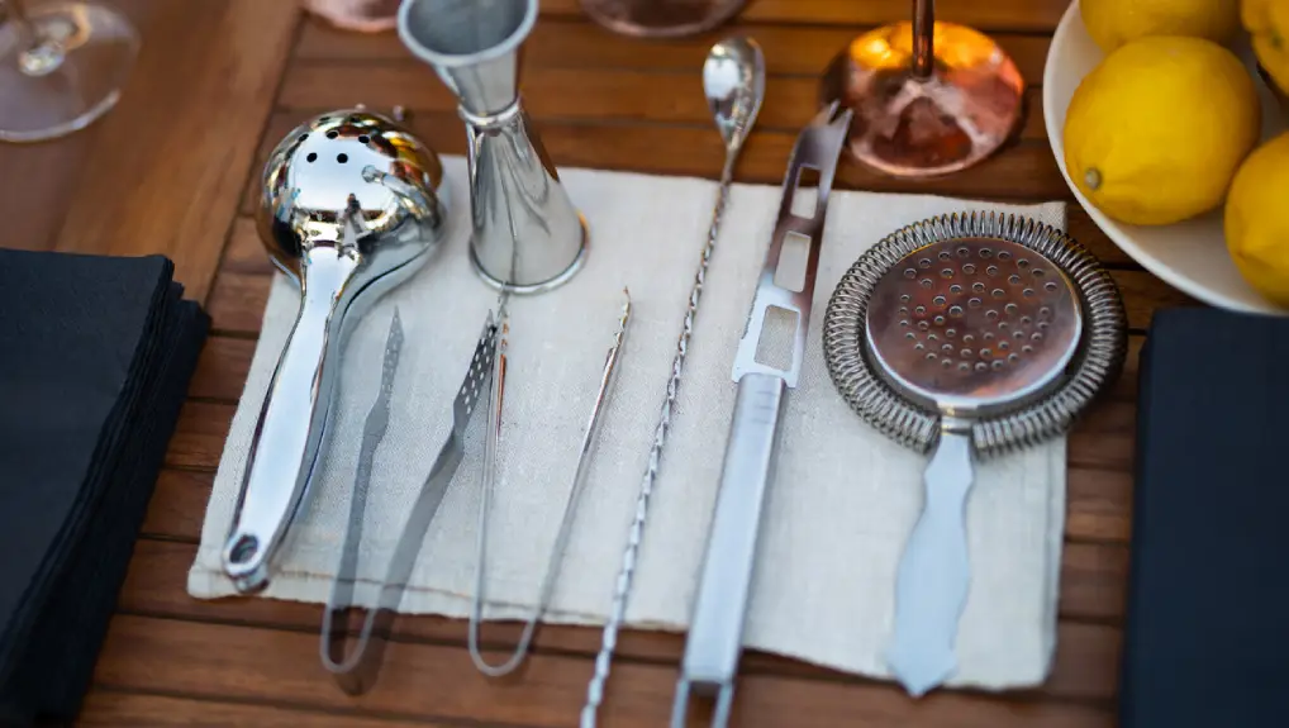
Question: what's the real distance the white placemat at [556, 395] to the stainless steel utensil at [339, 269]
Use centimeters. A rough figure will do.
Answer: About 9 centimeters.

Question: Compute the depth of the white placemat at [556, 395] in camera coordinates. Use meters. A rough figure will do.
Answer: The white placemat at [556, 395] sits about 0.66 meters away.

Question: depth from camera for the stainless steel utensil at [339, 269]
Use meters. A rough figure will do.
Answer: The camera is 0.67 meters from the stainless steel utensil at [339, 269].

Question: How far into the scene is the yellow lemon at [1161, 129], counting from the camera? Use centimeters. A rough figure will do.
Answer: Somewhere near 61 centimeters.

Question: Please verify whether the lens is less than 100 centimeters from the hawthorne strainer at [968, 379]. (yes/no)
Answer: Yes.

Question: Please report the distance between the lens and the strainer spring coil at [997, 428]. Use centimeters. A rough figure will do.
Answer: It's 61 centimeters away.

